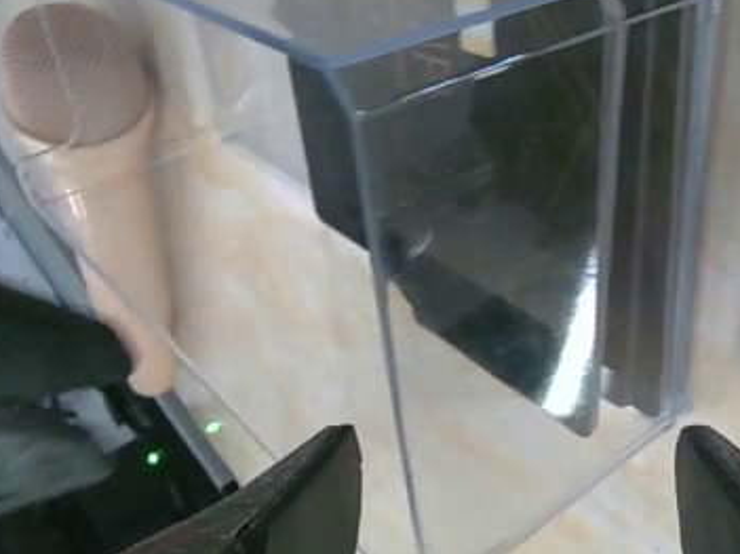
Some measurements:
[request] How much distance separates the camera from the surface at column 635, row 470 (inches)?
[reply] I'd estimate 7.5 inches.
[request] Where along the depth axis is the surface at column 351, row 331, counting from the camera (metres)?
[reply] It's roughly 0.295 metres from the lens.
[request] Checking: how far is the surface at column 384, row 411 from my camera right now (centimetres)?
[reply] Roughly 30.0 centimetres from the viewpoint.
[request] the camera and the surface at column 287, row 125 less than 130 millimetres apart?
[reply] no
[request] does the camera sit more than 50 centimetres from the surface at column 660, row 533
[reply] no
